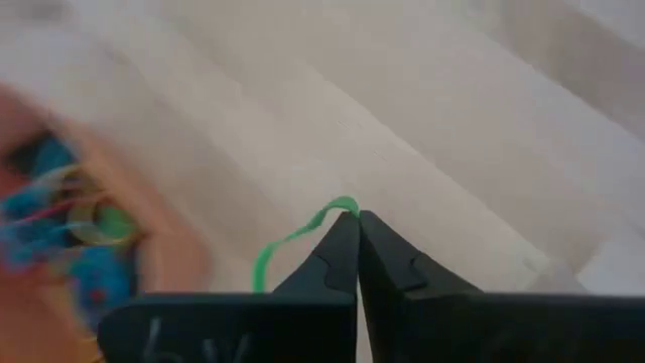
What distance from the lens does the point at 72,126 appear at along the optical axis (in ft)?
0.87

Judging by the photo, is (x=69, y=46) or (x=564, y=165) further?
(x=69, y=46)

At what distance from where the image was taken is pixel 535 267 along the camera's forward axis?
0.20 m

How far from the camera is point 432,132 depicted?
218 mm

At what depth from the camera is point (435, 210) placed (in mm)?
212

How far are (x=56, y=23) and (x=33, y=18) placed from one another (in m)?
0.03

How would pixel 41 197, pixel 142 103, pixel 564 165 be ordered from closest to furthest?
pixel 564 165, pixel 41 197, pixel 142 103

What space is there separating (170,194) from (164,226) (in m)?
0.03

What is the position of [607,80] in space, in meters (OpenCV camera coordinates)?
(0.179, -0.062, 0.203)

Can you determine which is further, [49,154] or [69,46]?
[69,46]

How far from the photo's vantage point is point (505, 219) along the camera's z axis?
0.20 meters

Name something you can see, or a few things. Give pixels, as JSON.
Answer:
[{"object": "green rubber band", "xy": [316, 220]}]

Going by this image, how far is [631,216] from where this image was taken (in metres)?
0.19

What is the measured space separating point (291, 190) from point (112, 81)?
17.9 cm

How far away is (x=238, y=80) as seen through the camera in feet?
0.81

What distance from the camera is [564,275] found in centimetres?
19.5

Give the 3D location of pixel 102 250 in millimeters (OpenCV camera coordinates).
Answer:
(-149, 48, 221)
